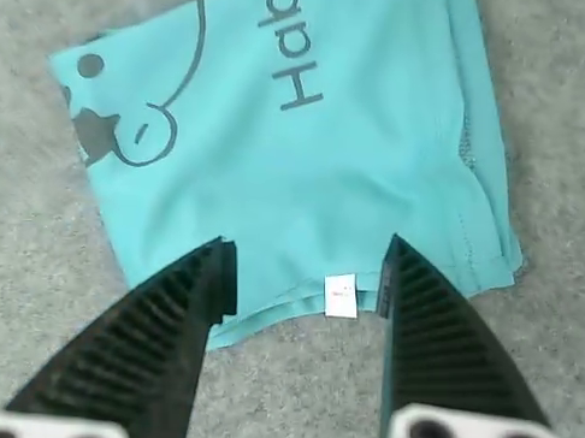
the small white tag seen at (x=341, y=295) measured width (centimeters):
1.3
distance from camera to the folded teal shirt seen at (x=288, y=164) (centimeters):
22.5
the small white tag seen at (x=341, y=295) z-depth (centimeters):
22.6
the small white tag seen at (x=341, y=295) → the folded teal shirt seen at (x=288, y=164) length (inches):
2.3
